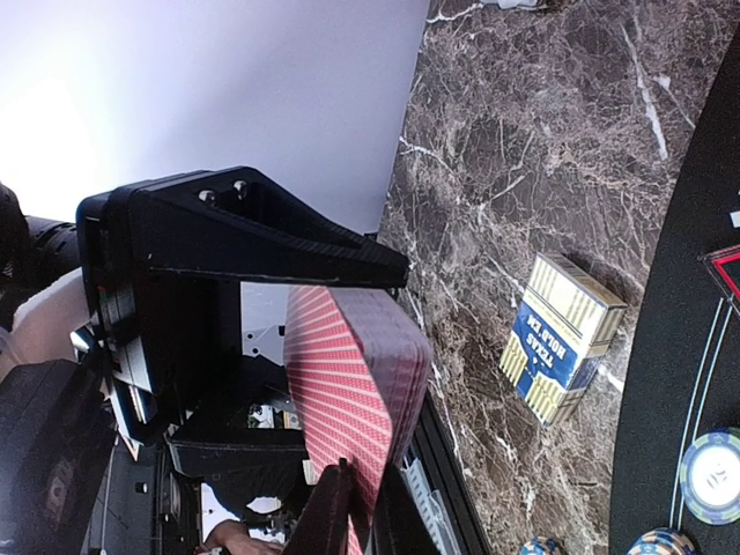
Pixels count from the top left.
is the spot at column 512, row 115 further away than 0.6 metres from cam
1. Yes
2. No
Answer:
2
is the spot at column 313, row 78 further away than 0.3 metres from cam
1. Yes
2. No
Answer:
1
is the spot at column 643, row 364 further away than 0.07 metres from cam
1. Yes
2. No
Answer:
1
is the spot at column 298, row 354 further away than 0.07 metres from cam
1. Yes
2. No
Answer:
1
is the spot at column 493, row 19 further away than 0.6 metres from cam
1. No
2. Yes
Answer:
1
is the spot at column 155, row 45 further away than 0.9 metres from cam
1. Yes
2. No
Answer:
2
